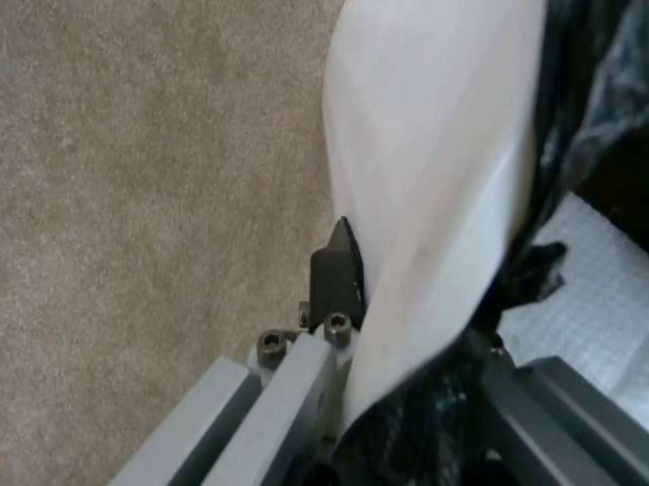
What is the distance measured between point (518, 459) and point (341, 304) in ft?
0.194

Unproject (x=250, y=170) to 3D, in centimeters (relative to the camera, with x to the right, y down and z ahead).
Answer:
(-9.0, -6.5, 40.5)

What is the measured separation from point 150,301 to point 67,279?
0.073 meters

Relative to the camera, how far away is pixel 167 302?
1.174ft

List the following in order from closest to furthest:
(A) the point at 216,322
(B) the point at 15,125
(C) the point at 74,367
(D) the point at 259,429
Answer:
(D) the point at 259,429 < (B) the point at 15,125 < (C) the point at 74,367 < (A) the point at 216,322

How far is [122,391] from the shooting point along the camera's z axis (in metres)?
0.337

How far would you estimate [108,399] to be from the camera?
0.330 m

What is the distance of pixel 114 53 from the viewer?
316 mm

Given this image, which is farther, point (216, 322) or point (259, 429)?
point (216, 322)

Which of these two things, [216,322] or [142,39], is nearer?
[142,39]

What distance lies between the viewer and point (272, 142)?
420mm

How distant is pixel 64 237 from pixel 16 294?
0.164 feet

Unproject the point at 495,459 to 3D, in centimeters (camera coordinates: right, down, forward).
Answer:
(4.2, 4.0, 8.1)

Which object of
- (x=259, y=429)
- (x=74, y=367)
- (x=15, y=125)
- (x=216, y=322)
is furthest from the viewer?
(x=216, y=322)

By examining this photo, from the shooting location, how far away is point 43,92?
28.9cm

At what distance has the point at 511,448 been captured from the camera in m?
0.075

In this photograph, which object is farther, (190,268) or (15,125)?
(190,268)

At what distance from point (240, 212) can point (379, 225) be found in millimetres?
304

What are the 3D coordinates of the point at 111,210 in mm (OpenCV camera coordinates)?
(-208, -23, 323)

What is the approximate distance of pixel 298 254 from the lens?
1.503 feet

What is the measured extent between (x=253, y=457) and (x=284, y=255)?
0.379 metres

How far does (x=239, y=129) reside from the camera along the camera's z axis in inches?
15.48
